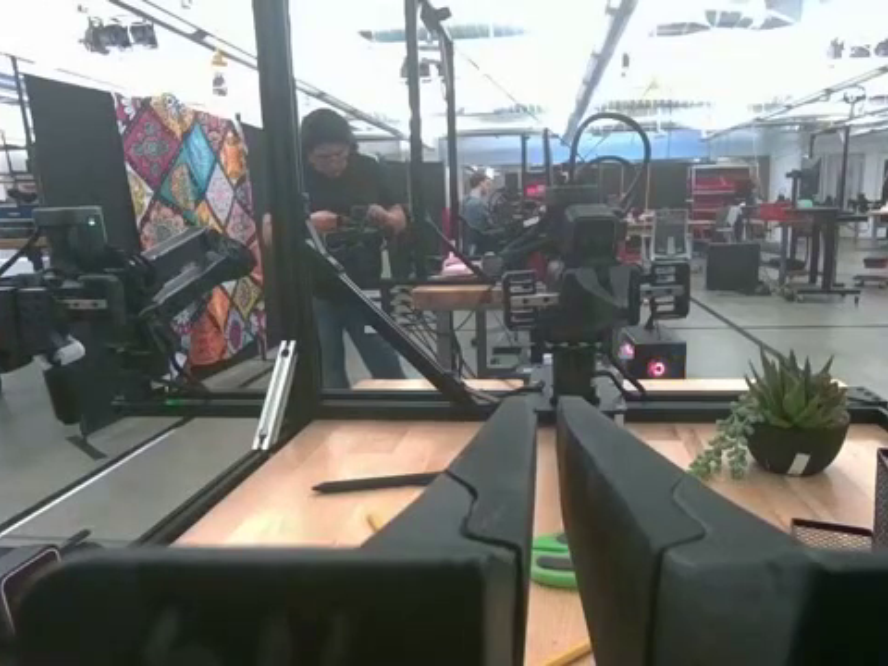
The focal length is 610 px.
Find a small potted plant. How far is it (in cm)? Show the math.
Location: (783, 426)
Opposite edges: (769, 357), (769, 470)
Span in pixels = 470 - 357 = 113 px
True span: about 11.3 cm
Depth = focal length * true span / span in pixels = 610 * 11.3 / 113 = 61.0 cm
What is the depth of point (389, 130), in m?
4.434
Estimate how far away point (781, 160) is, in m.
4.669
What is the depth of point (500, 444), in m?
0.085
